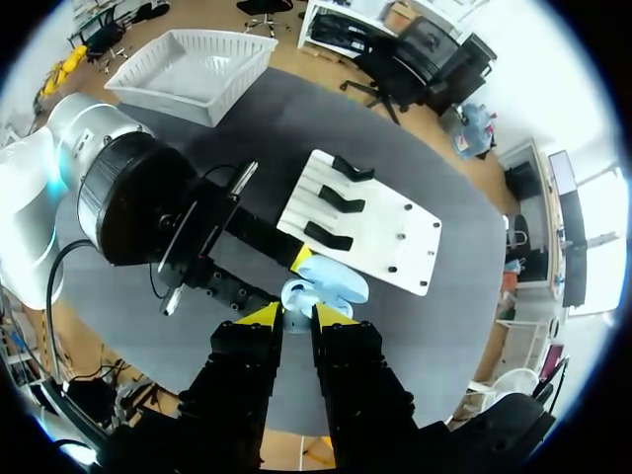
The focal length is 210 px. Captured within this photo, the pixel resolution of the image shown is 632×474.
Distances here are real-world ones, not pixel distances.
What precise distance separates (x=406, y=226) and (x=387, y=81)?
1.12 metres

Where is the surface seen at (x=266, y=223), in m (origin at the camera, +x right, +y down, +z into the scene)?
(-0.026, -0.004, 0.140)

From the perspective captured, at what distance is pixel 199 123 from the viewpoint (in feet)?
1.04

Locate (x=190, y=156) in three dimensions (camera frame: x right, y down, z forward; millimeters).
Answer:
(-194, -125, 303)

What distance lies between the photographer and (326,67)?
1.40 metres

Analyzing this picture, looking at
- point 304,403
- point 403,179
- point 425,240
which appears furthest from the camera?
point 403,179

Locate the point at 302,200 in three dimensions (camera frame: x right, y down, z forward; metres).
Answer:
(-0.002, -0.044, 0.316)

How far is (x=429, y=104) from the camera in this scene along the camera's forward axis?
1.56m

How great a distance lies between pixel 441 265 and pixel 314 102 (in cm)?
42.6

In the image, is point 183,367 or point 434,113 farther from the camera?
point 434,113

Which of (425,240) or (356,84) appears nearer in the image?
(425,240)

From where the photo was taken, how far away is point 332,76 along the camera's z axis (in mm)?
1382

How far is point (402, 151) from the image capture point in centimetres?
39.2

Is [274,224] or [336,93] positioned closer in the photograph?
[274,224]

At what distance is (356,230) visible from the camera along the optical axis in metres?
0.33

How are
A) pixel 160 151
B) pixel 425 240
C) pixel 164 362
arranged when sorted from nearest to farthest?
1. pixel 160 151
2. pixel 164 362
3. pixel 425 240

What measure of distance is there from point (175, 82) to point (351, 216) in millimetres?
493

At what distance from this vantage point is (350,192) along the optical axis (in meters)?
0.34

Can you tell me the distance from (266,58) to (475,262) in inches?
26.60

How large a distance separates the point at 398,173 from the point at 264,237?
34.1cm

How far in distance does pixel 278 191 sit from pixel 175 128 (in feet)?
0.79

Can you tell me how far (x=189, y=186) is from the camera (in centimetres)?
11.3

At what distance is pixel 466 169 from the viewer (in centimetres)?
150.8
